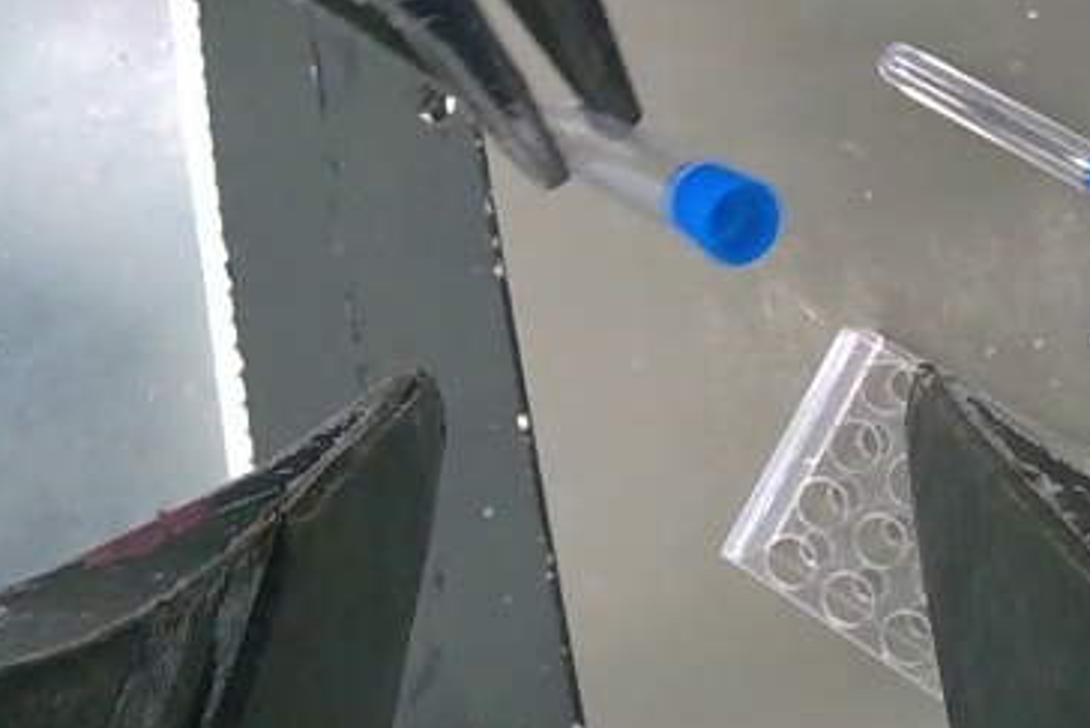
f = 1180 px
Measured across, the blue cap located at <726, 211> comes to 1.2 cm.
In real life, the blue cap located at <726, 211> is about 1.7 cm long.
